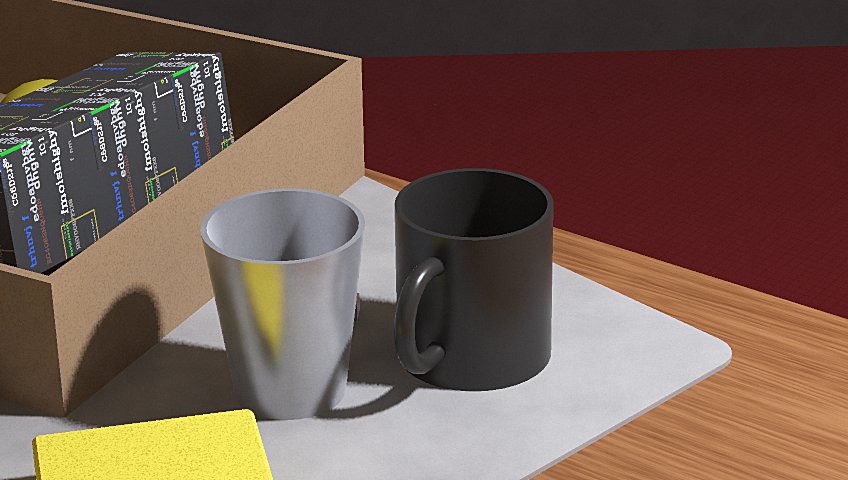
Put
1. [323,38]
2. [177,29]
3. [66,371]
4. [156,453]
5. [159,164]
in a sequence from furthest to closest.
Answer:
[323,38] > [177,29] > [159,164] > [66,371] > [156,453]

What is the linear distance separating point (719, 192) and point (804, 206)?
0.123 metres

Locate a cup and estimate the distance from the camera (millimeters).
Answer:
(286,301), 1067 millimeters

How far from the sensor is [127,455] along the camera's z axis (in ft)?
3.398

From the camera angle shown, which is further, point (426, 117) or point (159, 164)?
point (426, 117)

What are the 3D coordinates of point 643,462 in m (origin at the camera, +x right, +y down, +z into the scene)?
(0.104, 0.105, 1.077)

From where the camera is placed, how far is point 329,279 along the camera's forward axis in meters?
1.069

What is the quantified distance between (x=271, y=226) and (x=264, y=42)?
235 millimetres

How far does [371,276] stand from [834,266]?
1.879 meters

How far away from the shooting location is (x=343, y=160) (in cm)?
131.8

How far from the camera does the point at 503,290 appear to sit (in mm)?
1105

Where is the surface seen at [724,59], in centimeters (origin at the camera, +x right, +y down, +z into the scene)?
(48.1, -28.9, 364.1)

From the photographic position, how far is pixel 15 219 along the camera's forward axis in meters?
1.133

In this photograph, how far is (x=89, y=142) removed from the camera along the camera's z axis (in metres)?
1.184

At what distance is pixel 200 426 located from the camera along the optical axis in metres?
1.057

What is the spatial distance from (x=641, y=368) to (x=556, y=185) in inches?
83.01

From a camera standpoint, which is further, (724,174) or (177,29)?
(724,174)

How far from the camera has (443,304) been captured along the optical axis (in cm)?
111.0
